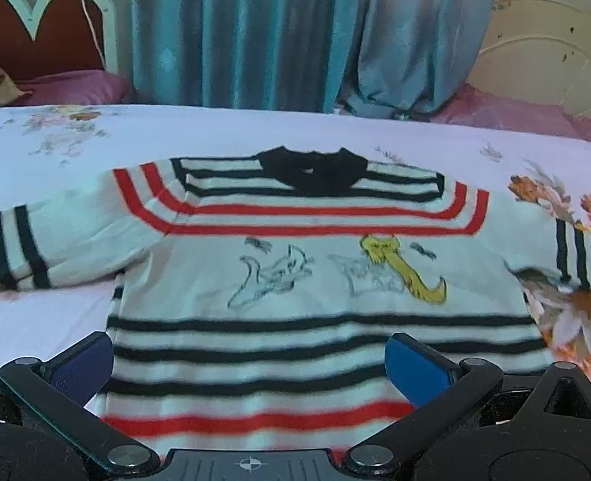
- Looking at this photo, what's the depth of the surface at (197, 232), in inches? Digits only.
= 17.4
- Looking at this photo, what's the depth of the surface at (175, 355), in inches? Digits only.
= 12.7
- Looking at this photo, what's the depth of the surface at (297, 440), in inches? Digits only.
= 11.0
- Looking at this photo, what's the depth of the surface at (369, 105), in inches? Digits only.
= 64.4
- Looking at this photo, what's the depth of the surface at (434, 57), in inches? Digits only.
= 60.8
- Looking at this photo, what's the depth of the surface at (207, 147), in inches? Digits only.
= 23.1
